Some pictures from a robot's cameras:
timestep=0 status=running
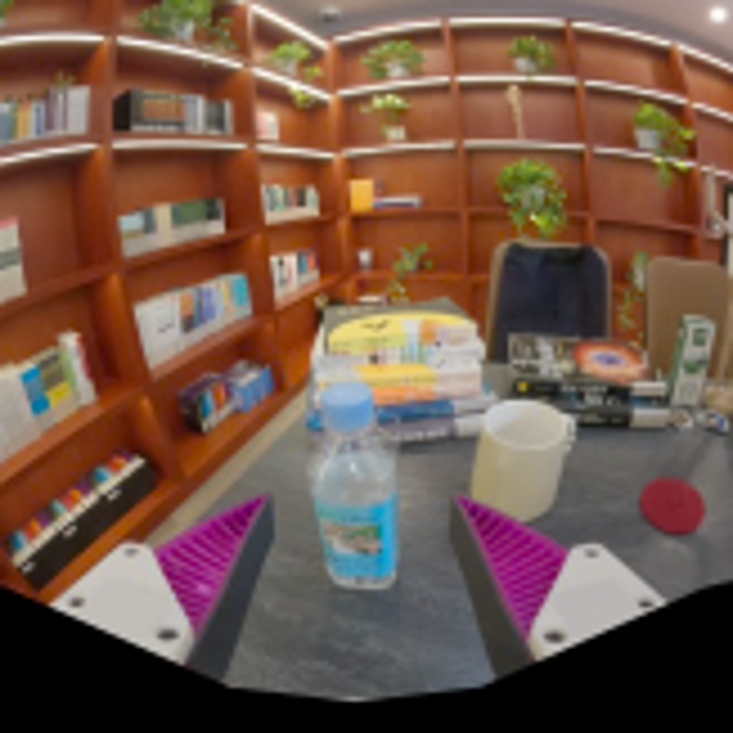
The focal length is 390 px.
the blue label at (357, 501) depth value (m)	0.222
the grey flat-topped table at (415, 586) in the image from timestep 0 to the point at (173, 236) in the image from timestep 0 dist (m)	1.631
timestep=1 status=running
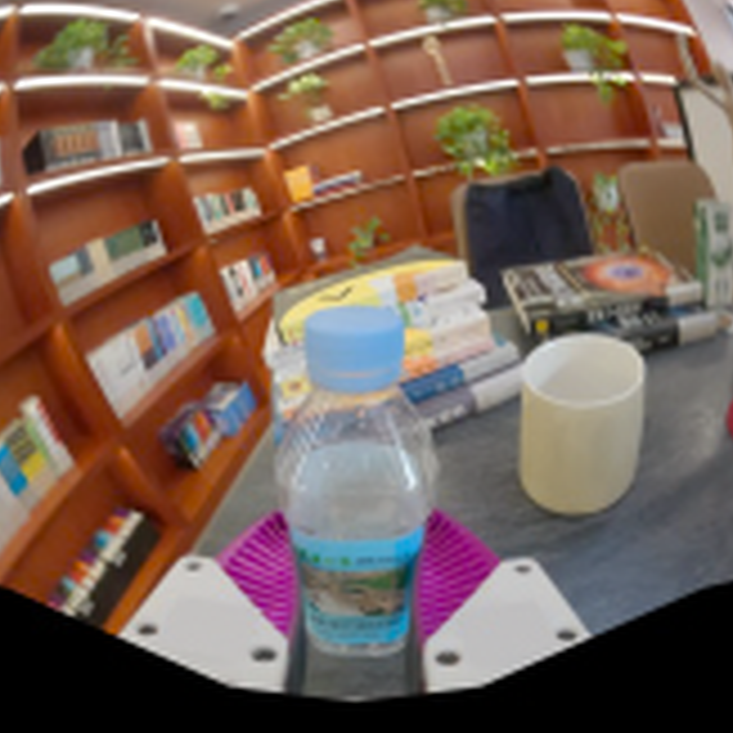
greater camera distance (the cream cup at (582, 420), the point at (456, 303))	point at (456, 303)
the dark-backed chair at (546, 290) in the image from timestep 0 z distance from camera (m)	1.006
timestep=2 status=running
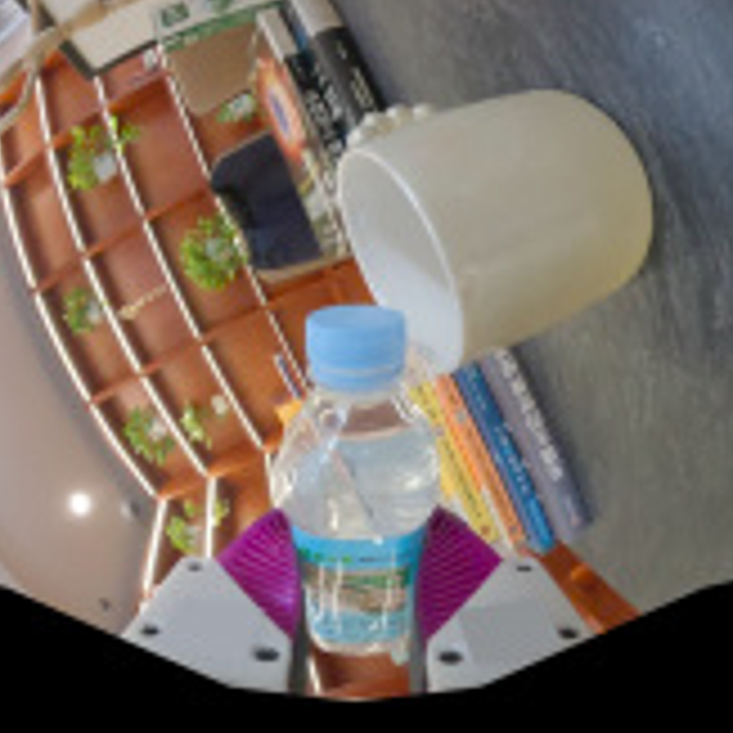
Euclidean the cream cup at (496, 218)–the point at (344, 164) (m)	0.060
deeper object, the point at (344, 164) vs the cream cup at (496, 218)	point at (344, 164)
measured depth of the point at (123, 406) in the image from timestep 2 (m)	2.202
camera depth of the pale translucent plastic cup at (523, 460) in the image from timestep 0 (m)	0.297
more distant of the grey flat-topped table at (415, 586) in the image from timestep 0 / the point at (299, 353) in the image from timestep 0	point at (299, 353) in the image from timestep 0
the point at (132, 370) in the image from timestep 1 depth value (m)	1.310
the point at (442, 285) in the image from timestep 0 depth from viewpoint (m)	2.561
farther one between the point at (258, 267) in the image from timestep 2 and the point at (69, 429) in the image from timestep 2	point at (69, 429) in the image from timestep 2
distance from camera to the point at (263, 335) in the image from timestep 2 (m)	2.370
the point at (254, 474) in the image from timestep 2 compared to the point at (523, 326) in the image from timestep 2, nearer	point at (523, 326) in the image from timestep 2
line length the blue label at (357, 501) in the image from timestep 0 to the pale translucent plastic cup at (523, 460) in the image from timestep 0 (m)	0.153
